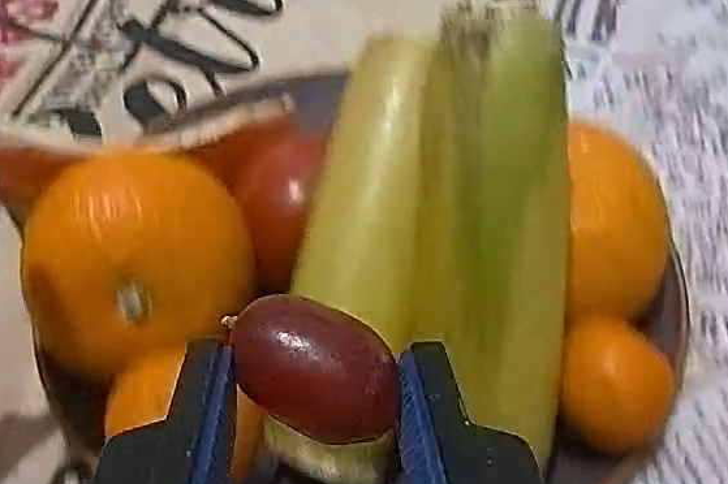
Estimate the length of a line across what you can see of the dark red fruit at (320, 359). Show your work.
True span: about 1.9 cm
Edge pixels: (288, 425), (344, 312)
Span in the image = sqrt((344 - 288)^2 + (425 - 312)^2) = 126 px
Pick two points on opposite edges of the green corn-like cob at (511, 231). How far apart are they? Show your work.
True span: about 3.2 cm
Edge pixels: (420, 227), (567, 235)
Span in the image = sqrt((567 - 420)^2 + (235 - 227)^2) = 147 px
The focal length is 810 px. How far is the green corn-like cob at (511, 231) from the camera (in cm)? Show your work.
Depth = focal length * true span / span in the image = 810 * 3.2 / 147 = 17.6 cm
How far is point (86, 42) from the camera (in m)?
0.392
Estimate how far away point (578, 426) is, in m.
0.182
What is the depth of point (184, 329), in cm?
19.6
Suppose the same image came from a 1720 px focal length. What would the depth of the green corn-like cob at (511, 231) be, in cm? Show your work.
Depth = focal length * true span / span in the image = 1720 * 3.2 / 147 = 37.4 cm
